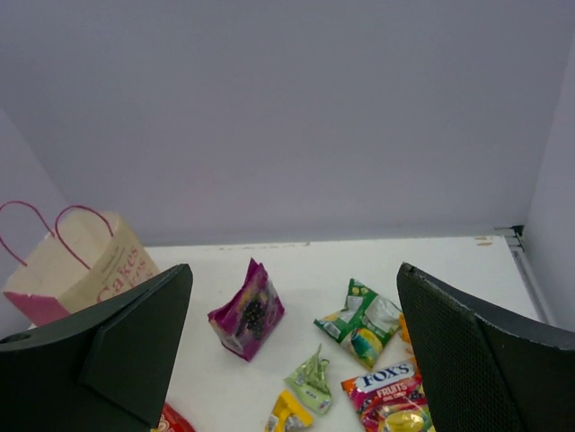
If I drew a straight line from the surface at (x=537, y=109) to the surface at (x=378, y=311), how long would it be, in cm? Number only.
47.0
How much farther from the viewer is the surface at (x=537, y=109) than the surface at (x=464, y=300), in cm? Number only.
54.0
Does the gap between the lens and the surface at (x=22, y=116) exceed 60 cm? Reply YES or NO.
YES
Work out how far the surface at (x=424, y=144) is from the camera's viewpoint. In cm, please. Number only.
71.9
the surface at (x=378, y=311) further from lens than the surface at (x=232, y=241)
Reply YES or NO.
NO
Give the depth of the surface at (x=182, y=201) relative to the camera. In cm, please. Number only.
93.3
Between the surface at (x=182, y=201) and the surface at (x=232, y=241), how far is it, in cm? Number only.
16.8
Distance from the surface at (x=464, y=300) to the surface at (x=424, y=144), in cm? Number only.
68.1
